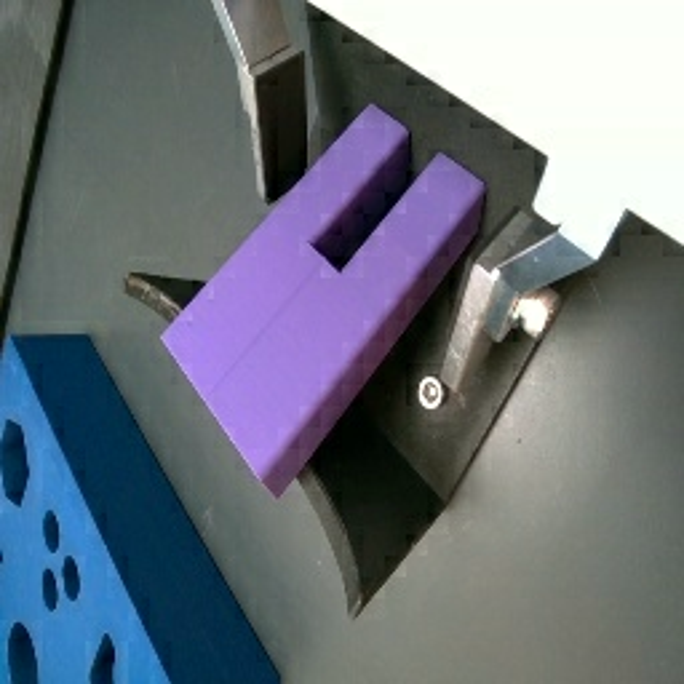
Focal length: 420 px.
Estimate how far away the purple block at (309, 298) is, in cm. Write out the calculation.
Physical size ≈ 9.9 cm
Endpoints: (219, 419), (408, 167)
Apparent size = √((408 - 219)² + (419 - 167)²) = 315 px
Depth = focal length × physical size / apparent size = 420 × 9.9 / 315 = 13.2 cm
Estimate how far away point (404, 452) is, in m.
0.171
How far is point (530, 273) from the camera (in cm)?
10.4
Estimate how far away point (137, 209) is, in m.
0.274
